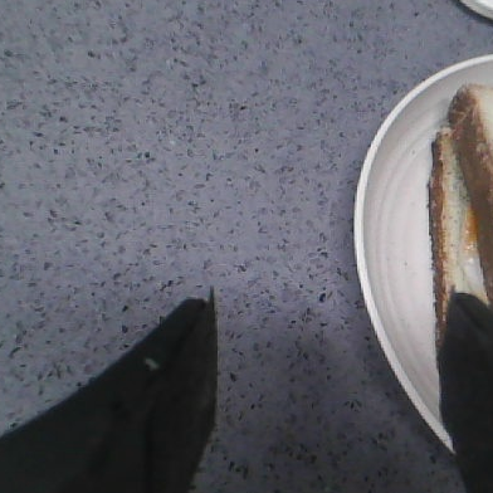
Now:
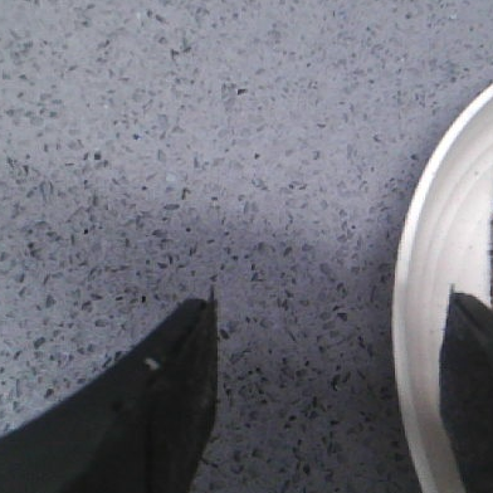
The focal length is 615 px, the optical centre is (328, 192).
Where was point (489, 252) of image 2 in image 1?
[427, 206]
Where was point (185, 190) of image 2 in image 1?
[208, 175]
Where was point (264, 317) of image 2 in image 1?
[269, 255]
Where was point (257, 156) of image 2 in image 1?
[256, 150]
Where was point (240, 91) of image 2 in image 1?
[242, 107]
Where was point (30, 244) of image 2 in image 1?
[107, 212]
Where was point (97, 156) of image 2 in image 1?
[147, 154]
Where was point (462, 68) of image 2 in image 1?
[401, 84]
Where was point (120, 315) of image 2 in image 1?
[170, 255]
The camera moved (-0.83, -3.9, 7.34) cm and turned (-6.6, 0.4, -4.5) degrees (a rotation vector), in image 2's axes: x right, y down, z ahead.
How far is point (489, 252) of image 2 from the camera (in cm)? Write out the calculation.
In image 1: (427, 206)
Lens distortion: small
With the camera's turn undone = (427, 206) rotated by (6.6, -0.4, 4.5) degrees = (424, 143)
Disparity in y = 143 - 252 = -109 px
Pixels from centre = 143 - 192 = -49 px
Depth = (focal length * move down - pixels from centre * move ahead) / disparity = (615 * (-3.9) - (-49) * 7.34) / (-109) = (-2398.5 - (-359.66)) / (-109) = -2038.84 / (-109) = 18.7 cm
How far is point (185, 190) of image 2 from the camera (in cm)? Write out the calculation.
In image 1: (208, 175)
Lens distortion: small
With the camera's turn undone = (208, 175) rotated by (6.6, -0.4, 4.5) degrees = (207, 94)
Disparity in y = 94 - 190 = -96 px
Pixels from centre = 94 - 192 = -98 px
Depth = (focal length * move down - pixels from centre * move ahead) / disparity = (615 * (-3.9) - (-98) * 7.34) / (-96) = (-2398.5 - (-719.32)) / (-96) = -1679.18 / (-96) = 17.5 cm
